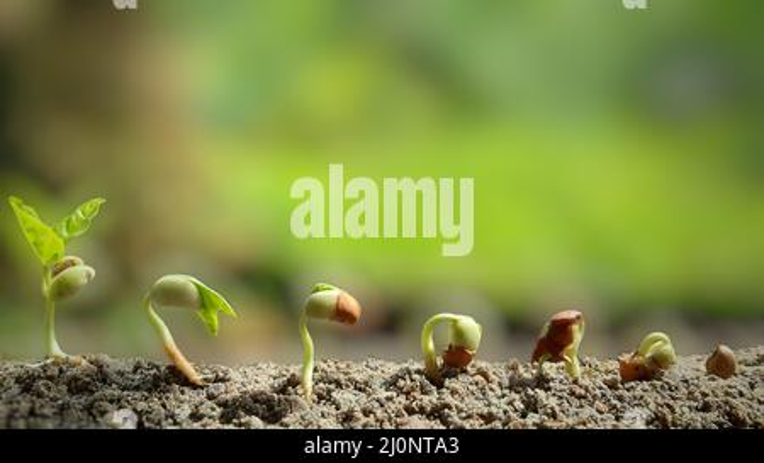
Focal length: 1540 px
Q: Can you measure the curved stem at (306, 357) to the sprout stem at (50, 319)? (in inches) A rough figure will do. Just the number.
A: 3
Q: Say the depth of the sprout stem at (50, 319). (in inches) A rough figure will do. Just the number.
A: 16
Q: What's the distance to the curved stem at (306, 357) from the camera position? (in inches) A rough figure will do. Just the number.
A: 16
